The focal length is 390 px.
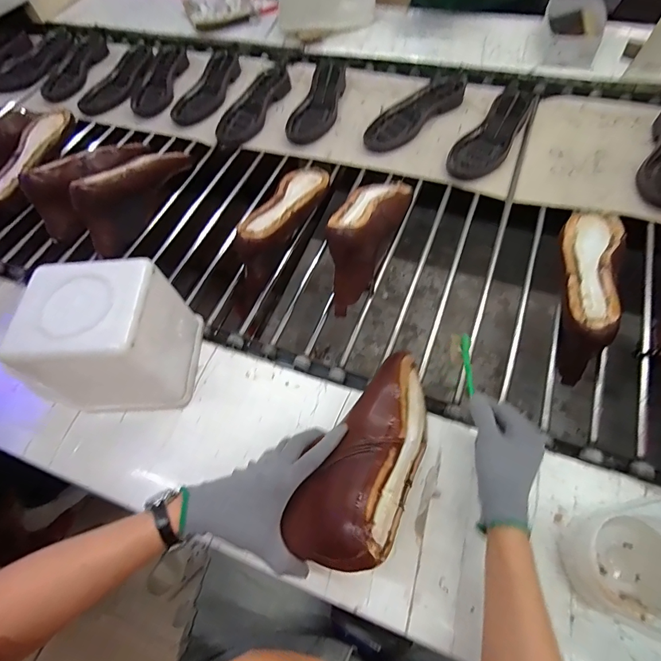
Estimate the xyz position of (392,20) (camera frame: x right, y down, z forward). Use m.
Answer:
(0.165, -0.821, 1.028)

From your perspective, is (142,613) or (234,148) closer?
(234,148)

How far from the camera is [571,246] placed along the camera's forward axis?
596 mm

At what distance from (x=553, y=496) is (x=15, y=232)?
106.2 centimetres

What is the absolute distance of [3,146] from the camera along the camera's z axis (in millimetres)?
894

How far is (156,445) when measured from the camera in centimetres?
52.9

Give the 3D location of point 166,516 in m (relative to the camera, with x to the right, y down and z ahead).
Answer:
(-0.150, 0.171, 0.365)

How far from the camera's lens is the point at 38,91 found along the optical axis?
1065 millimetres

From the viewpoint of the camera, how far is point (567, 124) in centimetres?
81.8

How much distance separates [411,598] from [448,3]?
4.423 feet

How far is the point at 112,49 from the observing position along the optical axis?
1193 millimetres

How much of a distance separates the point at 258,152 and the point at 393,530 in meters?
0.795

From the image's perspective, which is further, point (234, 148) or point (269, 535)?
point (234, 148)

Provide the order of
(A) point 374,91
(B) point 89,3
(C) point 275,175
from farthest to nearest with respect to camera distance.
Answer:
(B) point 89,3
(A) point 374,91
(C) point 275,175

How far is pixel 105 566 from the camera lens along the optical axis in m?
0.342

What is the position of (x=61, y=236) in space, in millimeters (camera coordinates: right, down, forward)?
(-539, -189, 792)

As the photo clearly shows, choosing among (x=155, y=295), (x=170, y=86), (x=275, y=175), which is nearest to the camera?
(x=155, y=295)

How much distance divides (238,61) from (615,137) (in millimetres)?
919

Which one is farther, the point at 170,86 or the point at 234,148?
the point at 170,86

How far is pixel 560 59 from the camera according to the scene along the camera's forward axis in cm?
86.0

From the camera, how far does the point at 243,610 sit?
1.680ft

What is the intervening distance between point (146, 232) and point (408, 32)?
83.6 centimetres

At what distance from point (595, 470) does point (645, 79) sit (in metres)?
0.845
